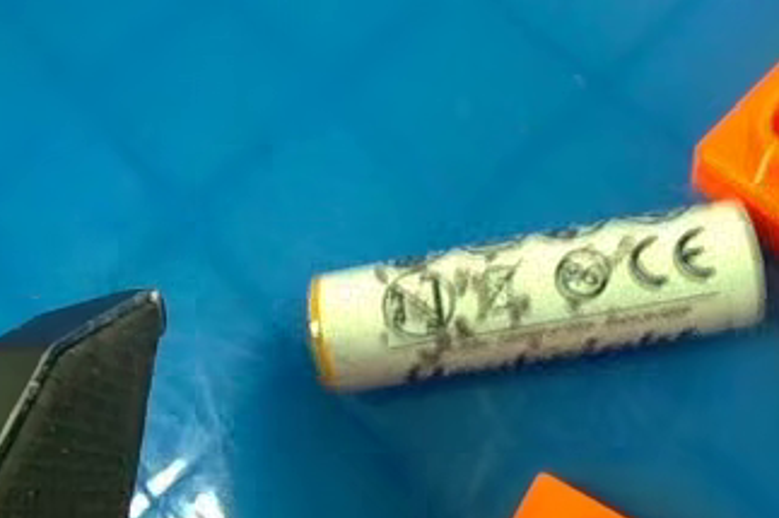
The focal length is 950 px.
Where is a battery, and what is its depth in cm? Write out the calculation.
Pixel: (625, 283)
Opposite edges: (312, 337), (761, 258)
Span in pixels = √((761 - 312)² + (337 - 258)²) = 456 px
Physical span ≈ 4.8 cm
Depth = focal length · physical span / span in pixels = 950 · 4.8 / 456 = 10.0 cm
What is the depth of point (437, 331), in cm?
10.3
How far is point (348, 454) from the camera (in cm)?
11.2
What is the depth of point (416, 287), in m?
0.104
